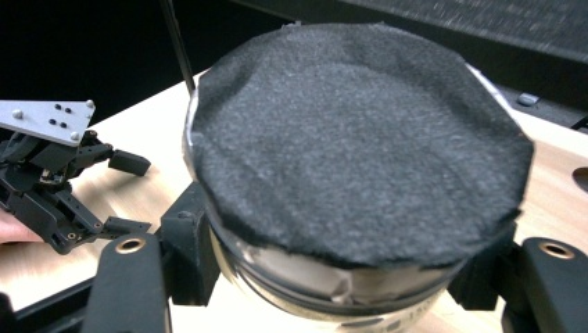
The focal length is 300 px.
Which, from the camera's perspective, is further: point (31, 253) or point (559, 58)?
point (31, 253)

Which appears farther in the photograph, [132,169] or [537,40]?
[132,169]

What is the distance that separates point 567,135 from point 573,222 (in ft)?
0.483

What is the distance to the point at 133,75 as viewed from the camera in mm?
1064

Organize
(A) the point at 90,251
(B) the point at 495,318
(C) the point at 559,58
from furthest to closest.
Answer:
(A) the point at 90,251
(B) the point at 495,318
(C) the point at 559,58

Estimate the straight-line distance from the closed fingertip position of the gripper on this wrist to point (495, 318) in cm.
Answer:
22.7

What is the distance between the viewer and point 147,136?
1.361 ft

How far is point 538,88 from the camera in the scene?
3.80 inches

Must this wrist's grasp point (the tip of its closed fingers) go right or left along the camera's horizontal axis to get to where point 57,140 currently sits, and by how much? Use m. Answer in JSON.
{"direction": "left", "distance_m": 0.187}

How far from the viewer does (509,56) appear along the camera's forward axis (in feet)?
0.320

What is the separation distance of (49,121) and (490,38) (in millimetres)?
284

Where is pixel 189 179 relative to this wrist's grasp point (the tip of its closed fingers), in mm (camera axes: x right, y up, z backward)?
(-132, -9, -243)

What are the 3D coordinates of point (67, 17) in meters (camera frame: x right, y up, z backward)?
(-0.644, 0.423, -0.851)

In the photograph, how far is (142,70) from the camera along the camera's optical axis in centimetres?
106.2

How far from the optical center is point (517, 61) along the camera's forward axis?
3.81 inches

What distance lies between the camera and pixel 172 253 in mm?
71

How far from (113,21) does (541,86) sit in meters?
1.121

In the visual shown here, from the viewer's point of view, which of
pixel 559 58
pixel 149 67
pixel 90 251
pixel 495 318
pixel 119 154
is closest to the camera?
pixel 559 58

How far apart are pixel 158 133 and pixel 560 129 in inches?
21.00

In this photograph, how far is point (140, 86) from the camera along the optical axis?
1103 millimetres

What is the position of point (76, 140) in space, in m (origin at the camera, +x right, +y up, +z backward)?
(-0.171, 0.020, -0.236)

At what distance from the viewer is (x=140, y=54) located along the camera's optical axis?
1026mm

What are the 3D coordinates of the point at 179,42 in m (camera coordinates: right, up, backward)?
(-0.103, 0.112, -0.272)

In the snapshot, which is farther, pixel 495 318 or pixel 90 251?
pixel 90 251

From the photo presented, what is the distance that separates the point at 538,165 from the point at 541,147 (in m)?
0.036

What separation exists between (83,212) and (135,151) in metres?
0.149

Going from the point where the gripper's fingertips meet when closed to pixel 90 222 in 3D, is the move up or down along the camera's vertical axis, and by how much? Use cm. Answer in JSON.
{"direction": "down", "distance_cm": 4.2}
